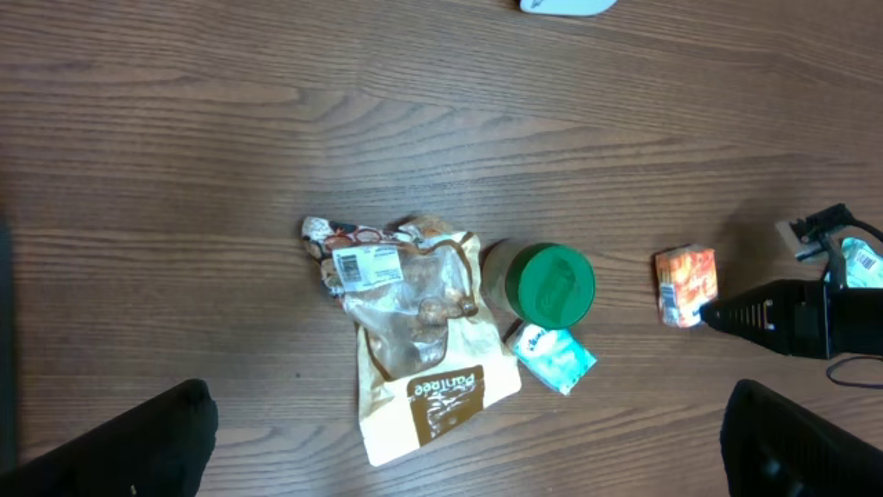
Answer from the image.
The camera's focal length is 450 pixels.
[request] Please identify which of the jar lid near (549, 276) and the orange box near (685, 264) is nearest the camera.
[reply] The jar lid
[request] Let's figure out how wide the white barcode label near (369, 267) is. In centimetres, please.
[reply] 4.8 cm
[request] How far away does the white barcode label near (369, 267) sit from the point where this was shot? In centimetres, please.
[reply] 34.7 cm
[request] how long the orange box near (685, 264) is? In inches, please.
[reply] 3.2 in
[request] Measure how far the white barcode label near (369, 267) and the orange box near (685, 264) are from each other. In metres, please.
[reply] 0.305 m
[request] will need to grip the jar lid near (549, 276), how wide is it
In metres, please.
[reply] 0.071 m
